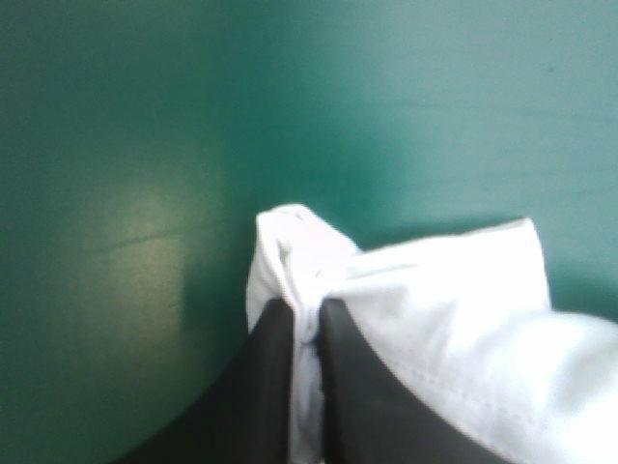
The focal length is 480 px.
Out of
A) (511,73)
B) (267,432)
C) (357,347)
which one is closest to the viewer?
(267,432)

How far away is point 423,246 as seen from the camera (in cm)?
11.7

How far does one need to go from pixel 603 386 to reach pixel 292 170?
0.290ft

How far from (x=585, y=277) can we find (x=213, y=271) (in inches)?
3.65

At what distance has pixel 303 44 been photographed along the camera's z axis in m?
0.12

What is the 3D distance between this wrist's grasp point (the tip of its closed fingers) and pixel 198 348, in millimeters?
33

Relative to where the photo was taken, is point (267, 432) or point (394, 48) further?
point (394, 48)

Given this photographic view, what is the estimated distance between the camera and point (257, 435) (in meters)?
0.06

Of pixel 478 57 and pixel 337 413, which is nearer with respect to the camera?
pixel 337 413

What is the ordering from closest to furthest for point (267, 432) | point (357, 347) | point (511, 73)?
point (267, 432)
point (357, 347)
point (511, 73)

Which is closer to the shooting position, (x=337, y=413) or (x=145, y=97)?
(x=337, y=413)

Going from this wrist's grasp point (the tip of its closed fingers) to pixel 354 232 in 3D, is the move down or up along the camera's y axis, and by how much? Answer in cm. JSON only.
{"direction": "up", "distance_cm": 2.5}

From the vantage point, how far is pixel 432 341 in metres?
0.12

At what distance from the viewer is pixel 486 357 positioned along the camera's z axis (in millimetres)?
116

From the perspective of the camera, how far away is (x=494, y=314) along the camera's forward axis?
118mm

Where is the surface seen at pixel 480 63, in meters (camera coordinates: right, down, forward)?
(0.041, -0.034, 0.113)

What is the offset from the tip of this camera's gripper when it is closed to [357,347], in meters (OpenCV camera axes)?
(0.008, -0.005, -0.029)

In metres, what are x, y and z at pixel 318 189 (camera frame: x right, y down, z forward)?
(0.003, -0.005, 0.121)

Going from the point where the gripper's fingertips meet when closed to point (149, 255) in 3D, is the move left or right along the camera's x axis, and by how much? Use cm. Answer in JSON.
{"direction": "left", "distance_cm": 4.3}

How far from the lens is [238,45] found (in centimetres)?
11.8

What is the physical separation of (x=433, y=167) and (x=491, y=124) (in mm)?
17

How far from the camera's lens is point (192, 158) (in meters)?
0.12

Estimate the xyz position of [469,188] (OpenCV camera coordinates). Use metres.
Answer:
(0.040, -0.005, 0.117)

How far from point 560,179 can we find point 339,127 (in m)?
0.05

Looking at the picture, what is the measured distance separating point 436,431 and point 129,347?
0.09 metres

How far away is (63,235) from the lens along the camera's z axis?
0.13 metres

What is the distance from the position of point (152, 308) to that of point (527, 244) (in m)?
0.10
